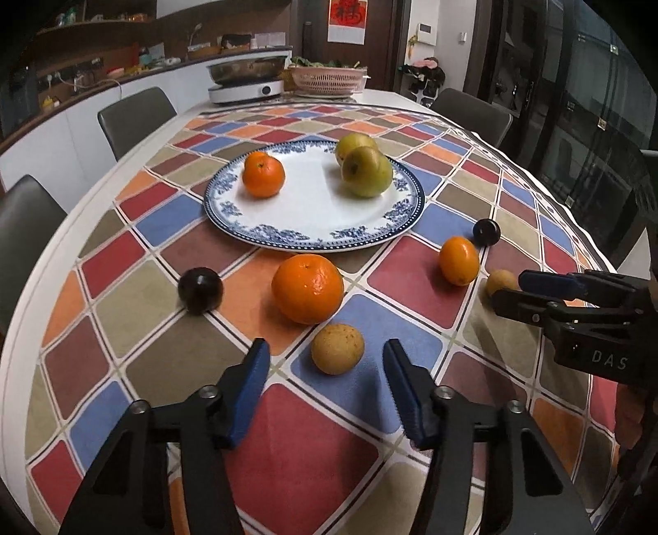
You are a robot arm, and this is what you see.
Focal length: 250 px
Operator: Is the gap between the camera and the spot at pixel (263,305) smaller than 60 mm? Format: JSON
Robot: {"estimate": false}
Operator: What's the distance from my viewpoint to the spot at pixel (533,252) in mm? Format: JSON
Robot: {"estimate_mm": 209}
Operator: If you measured straight from the spot at pixel (315,395) to the spot at pixel (533,252) with a ruler, what would you get in mm? Format: JSON
Robot: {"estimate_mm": 265}
Operator: Need depth of the spot at pixel (188,110) from the camera. Give it in mm. Format: JSON
Robot: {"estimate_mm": 613}
